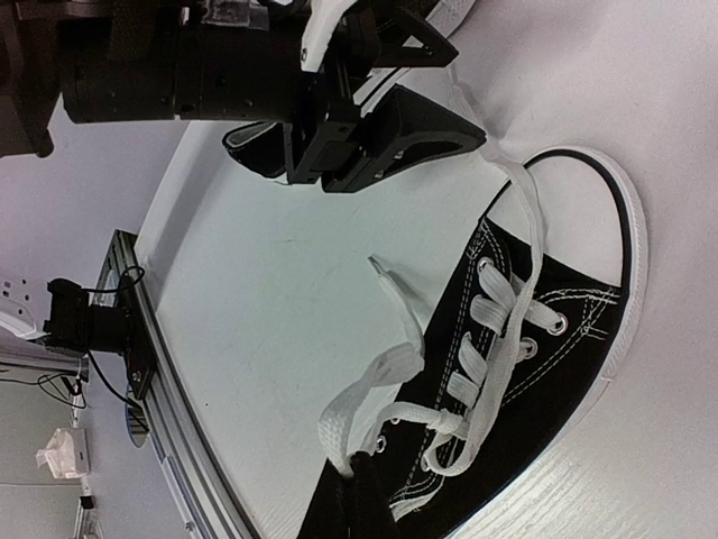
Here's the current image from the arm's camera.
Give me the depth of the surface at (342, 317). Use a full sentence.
Measured from the camera, the surface at (342, 317) is 0.259 metres away.
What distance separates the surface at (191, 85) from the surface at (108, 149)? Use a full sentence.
The segment joining the surface at (191, 85) and the surface at (108, 149) has a length of 0.478 metres.
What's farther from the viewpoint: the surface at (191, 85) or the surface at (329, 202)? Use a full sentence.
Measured from the camera, the farther of the surface at (191, 85) and the surface at (329, 202) is the surface at (329, 202).
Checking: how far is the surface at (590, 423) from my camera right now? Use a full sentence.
From where the picture was taken, the surface at (590, 423) is about 0.148 metres away.
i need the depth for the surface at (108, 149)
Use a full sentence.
The surface at (108, 149) has a depth from the camera of 0.488 metres.
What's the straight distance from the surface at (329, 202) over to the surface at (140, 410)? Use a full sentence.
The real-world distance between the surface at (329, 202) and the surface at (140, 410) is approximately 0.373 metres.
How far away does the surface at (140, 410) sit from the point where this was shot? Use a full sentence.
As far as I can tell, the surface at (140, 410) is 0.429 metres from the camera.
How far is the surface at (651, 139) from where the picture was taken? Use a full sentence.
The picture puts the surface at (651, 139) at a depth of 0.148 metres.
